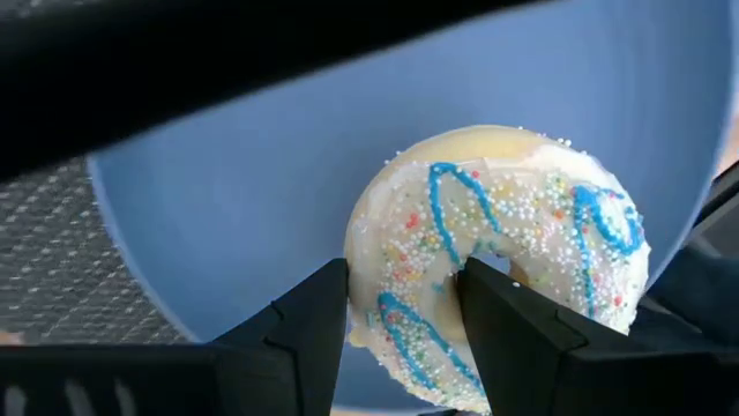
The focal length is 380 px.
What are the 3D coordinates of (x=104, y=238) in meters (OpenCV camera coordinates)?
(-0.102, 0.010, 0.141)

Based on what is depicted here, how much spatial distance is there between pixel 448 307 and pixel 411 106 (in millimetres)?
73

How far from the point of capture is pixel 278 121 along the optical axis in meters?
0.131

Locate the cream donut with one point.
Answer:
[497, 260]

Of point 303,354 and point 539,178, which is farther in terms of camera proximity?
point 539,178

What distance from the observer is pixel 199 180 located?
0.409 ft

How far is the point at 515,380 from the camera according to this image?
2.87 inches

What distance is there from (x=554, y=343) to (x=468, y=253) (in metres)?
0.034

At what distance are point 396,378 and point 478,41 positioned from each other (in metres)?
0.110

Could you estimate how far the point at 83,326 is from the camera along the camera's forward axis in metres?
0.153

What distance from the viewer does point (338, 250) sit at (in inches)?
6.03

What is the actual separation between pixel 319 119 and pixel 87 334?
132 mm

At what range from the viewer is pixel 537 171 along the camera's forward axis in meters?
0.088

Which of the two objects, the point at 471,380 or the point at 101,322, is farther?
the point at 101,322

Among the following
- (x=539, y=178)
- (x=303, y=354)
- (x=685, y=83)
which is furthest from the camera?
(x=685, y=83)

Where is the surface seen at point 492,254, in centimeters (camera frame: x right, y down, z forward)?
(3.0, 1.1, 9.4)

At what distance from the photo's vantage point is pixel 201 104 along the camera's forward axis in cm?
12.2

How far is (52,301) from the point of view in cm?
14.7
